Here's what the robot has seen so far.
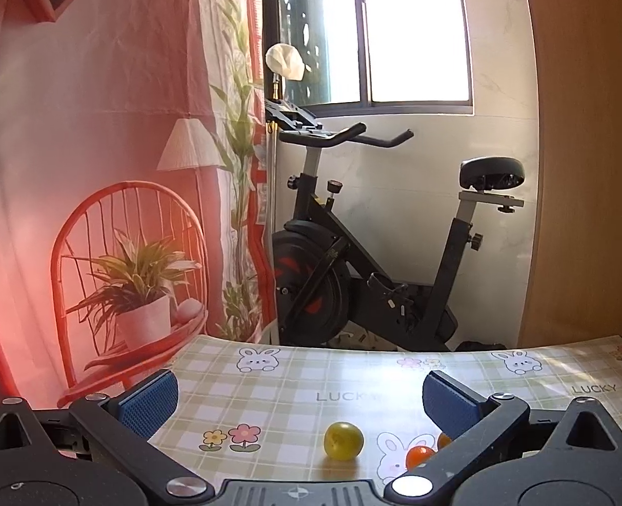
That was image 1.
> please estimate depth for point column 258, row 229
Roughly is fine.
1.3 m
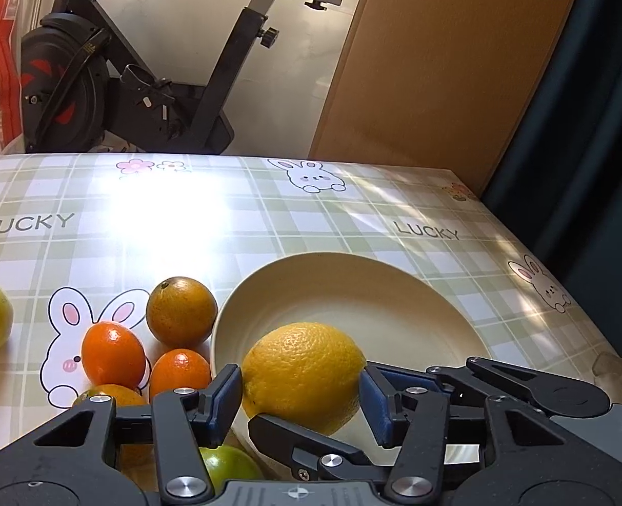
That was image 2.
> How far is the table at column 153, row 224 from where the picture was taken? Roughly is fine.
0.3 m
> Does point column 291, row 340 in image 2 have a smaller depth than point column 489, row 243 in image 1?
Yes
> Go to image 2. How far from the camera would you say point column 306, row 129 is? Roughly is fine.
1.3 m
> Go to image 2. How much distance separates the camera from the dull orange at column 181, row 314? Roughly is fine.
0.2 m
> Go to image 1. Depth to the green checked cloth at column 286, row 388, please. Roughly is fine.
0.5 m
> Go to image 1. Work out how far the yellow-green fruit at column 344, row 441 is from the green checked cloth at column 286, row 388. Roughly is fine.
0.2 m
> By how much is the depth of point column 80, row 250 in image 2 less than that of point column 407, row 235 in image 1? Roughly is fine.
1.3 m
